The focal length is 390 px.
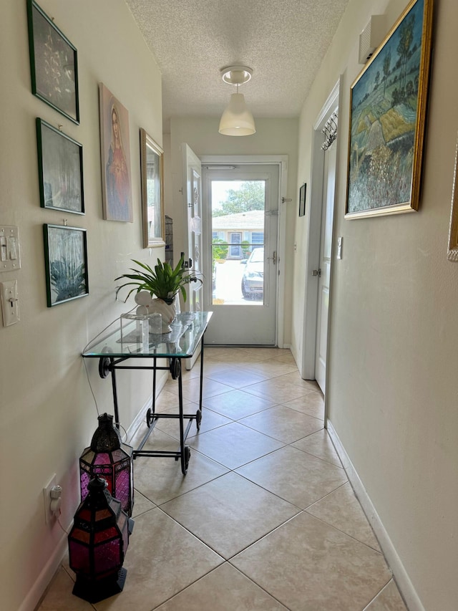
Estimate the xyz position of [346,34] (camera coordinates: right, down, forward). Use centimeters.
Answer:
(66, -153, 222)

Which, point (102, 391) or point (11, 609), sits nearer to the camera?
point (11, 609)

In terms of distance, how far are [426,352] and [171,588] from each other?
118cm

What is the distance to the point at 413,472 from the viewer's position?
4.24 feet

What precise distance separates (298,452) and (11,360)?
1680 millimetres

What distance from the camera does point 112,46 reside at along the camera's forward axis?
6.65 feet

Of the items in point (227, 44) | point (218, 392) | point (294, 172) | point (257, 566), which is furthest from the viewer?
point (294, 172)

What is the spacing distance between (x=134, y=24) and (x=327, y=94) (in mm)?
1309

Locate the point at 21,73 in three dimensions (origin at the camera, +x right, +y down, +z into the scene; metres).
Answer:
(-0.63, -0.70, 1.19)

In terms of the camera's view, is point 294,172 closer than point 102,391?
No

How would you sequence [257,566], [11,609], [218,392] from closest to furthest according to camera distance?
[11,609], [257,566], [218,392]

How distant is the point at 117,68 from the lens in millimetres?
2102

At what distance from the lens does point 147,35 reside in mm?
2510

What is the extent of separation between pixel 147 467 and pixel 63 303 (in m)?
1.10

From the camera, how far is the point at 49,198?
1.37 metres

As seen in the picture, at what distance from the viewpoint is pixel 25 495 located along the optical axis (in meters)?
1.24

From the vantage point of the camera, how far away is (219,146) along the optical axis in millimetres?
4160

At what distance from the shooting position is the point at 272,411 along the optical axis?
2.84m

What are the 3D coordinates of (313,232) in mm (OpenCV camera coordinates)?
(709, -616, 3320)

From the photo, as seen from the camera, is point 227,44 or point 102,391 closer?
point 102,391

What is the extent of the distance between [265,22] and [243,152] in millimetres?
1840

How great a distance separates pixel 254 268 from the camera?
14.7 ft

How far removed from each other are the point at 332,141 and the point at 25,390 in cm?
256
